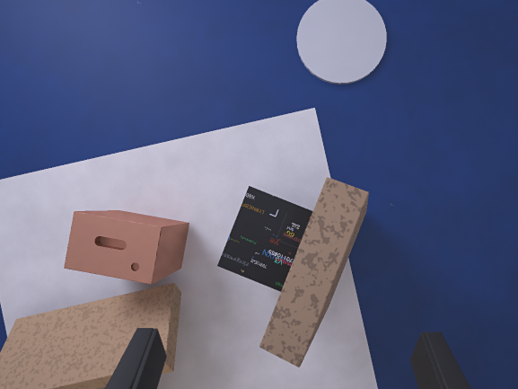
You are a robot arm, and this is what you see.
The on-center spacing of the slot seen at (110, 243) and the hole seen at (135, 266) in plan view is 1 in.
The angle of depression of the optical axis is 84°.
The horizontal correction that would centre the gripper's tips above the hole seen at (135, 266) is 5 in.
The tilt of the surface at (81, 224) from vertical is 90°.
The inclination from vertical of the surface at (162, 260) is 0°.
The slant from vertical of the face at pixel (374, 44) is 90°.
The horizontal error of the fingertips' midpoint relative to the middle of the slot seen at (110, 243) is 6 in.
